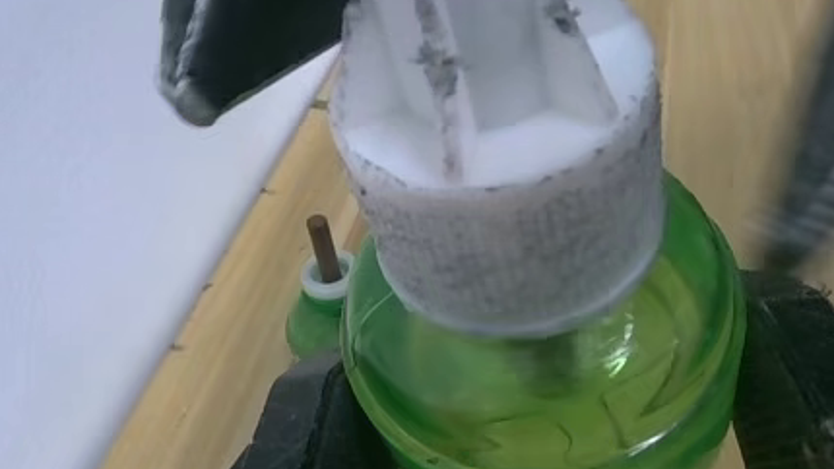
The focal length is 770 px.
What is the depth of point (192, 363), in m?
0.320
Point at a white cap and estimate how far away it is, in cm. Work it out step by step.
Position in the image: (495, 115)
Opposite edges: (337, 81), (653, 61)
Apparent span = sqrt((653 - 337)^2 + (81 - 61)^2) = 317 px
Actual span ≈ 2.5 cm
Distance = focal length * actual span / apparent span = 770 * 2.5 / 317 = 6.1 cm
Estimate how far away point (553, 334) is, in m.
0.066
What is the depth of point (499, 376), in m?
0.071
